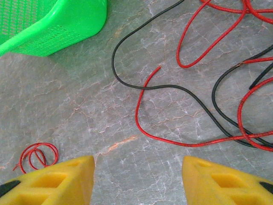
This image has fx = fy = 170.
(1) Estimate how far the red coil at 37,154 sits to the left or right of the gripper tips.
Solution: left 199 mm
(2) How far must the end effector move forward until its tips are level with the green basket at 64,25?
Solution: 181 mm
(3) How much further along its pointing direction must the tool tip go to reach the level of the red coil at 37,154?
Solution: 177 mm
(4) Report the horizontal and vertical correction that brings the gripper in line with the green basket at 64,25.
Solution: left 102 mm, up 66 mm
